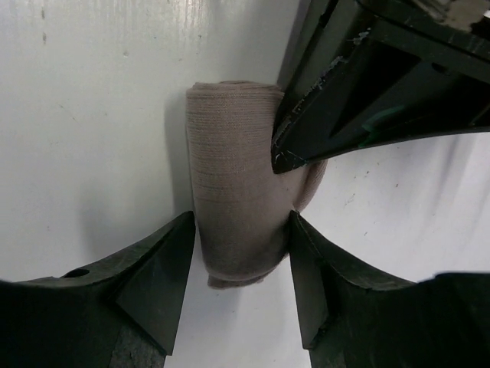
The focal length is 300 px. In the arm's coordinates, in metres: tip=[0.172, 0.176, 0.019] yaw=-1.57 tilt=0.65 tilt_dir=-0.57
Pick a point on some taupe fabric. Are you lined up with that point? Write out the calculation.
Taupe fabric: pixel (243, 202)
Spot straight below the gripper: (240, 220)
Gap right in the image ≈ -0.004 m
Gap up in the image ≈ 0.016 m
Image right, in the arm's axes = (cos(yaw), sin(yaw)) = (cos(-1.57), sin(-1.57)) = (0.001, -1.000)
Image up, in the arm's axes = (-sin(yaw), cos(yaw)) = (1.000, 0.001)
Move = gap right · image right + gap up · image up = -0.004 · (0.001, -1.000) + 0.016 · (1.000, 0.001) = (0.016, 0.004) m
Goal = tip + move = (0.172, 0.176) + (0.016, 0.004) = (0.188, 0.180) m
Distance to move = √(0.016² + 0.004²) = 0.016 m
Lined up (within 0.02 m)? 0.016 < 0.02, so yes
